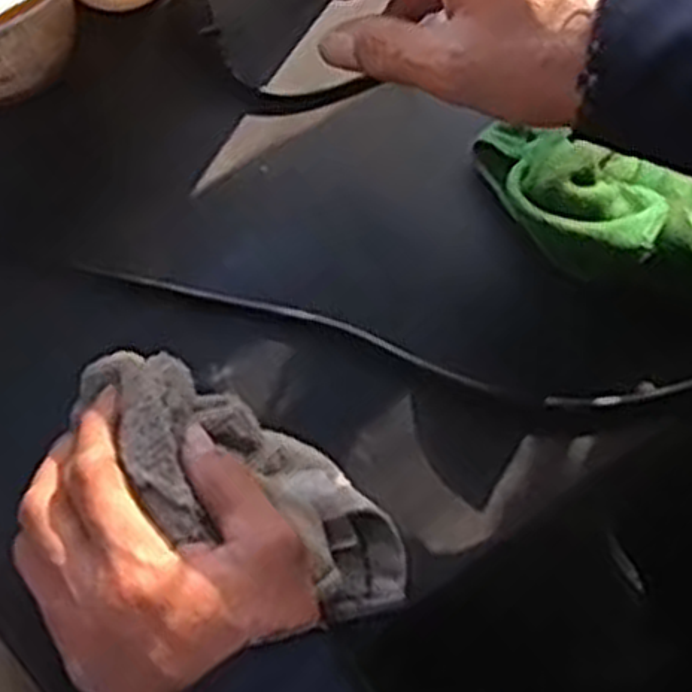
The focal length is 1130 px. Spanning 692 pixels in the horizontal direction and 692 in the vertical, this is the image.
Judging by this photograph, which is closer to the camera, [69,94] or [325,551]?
[325,551]

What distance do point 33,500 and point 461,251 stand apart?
227mm

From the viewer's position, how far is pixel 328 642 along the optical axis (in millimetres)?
461

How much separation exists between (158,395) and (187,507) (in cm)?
4.5

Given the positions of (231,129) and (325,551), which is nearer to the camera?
(325,551)

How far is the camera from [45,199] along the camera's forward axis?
53.0 centimetres

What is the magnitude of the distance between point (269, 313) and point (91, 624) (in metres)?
0.158

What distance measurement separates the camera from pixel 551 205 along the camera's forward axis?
0.489 m

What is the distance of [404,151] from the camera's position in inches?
21.64

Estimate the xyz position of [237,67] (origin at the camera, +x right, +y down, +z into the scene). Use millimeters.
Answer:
(-53, -137, 539)

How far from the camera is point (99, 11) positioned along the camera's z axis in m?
0.538

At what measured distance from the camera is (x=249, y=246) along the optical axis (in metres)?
0.528

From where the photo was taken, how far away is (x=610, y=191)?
485mm

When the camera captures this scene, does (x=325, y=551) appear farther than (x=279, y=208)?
No

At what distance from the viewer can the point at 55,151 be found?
1.744ft

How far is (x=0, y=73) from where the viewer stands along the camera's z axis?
492 millimetres

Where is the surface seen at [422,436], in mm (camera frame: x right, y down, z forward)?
(33, 39, 515)

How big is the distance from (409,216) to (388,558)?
15.8cm

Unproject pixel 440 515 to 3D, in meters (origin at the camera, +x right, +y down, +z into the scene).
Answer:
(0.040, 0.072, 0.511)

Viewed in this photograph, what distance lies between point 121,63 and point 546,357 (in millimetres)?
247

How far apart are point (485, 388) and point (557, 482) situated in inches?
1.98
